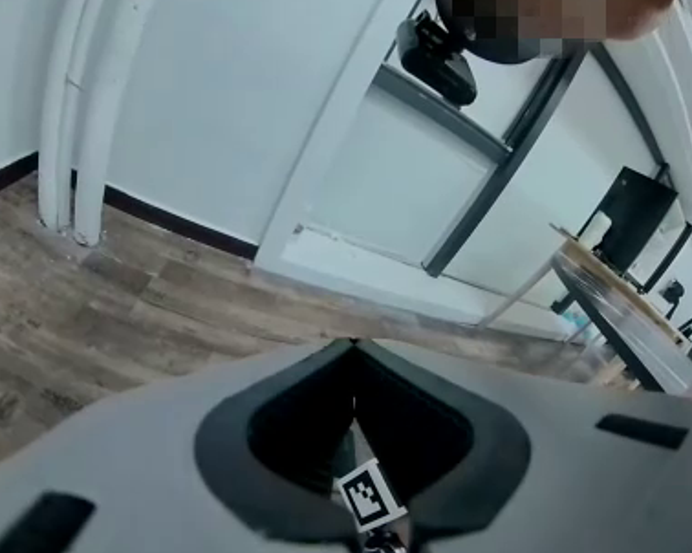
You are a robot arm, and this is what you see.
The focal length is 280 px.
**Give me the range from the camera to point (562, 79). Give it in inches.**
36.6

**Give the depth of point (379, 151) relative to the camera. Give it in inches.**
45.8

**depth from camera for point (119, 182)
Give it in inches.**
32.1

**Depth of point (323, 33) from the viewer, in inches?**
23.4

**Is it more than 20 inches from the camera to point (259, 325)? (yes/no)**
Yes.

**Give me the depth of point (570, 229). Give it in inches.**
66.0

**Distance of point (227, 75) from the lens, in inches?**
25.3

